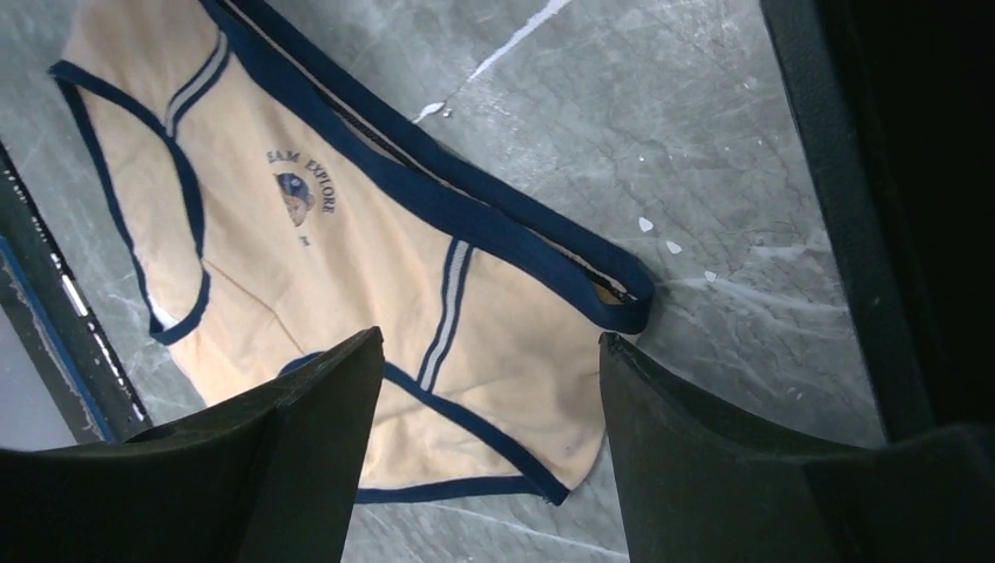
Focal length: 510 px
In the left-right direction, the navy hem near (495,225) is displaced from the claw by 0.2 cm to the right.
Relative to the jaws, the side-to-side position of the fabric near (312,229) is 7.9 cm to the left.
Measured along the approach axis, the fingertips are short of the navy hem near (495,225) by 4.4 cm.
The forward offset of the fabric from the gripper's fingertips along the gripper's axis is 7.7 cm.
